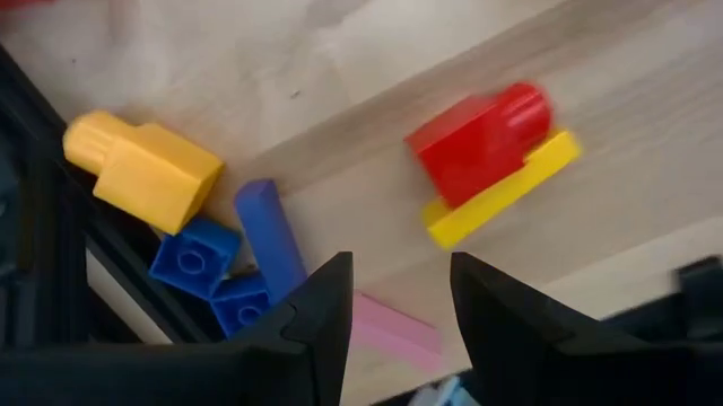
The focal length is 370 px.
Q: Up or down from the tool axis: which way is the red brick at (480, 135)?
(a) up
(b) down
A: (a) up
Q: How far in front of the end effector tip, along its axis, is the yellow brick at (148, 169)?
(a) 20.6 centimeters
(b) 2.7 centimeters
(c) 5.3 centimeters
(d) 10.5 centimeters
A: (c) 5.3 centimeters
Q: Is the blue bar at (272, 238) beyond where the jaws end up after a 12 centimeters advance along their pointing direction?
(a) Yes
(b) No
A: (b) No
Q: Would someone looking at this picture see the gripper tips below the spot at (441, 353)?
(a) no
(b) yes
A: (a) no
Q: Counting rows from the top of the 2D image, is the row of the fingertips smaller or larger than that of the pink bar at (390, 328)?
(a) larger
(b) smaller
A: (b) smaller
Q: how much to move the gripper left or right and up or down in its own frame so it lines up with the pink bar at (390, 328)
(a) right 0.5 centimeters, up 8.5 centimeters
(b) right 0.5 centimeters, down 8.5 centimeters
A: (b) right 0.5 centimeters, down 8.5 centimeters
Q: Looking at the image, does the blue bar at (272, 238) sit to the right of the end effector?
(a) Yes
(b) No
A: (b) No
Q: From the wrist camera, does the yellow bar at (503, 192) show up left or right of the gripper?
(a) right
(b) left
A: (a) right
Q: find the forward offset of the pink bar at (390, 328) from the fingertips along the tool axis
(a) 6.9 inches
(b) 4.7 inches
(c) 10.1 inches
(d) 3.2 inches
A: (d) 3.2 inches
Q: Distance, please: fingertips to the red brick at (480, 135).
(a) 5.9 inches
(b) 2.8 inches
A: (b) 2.8 inches
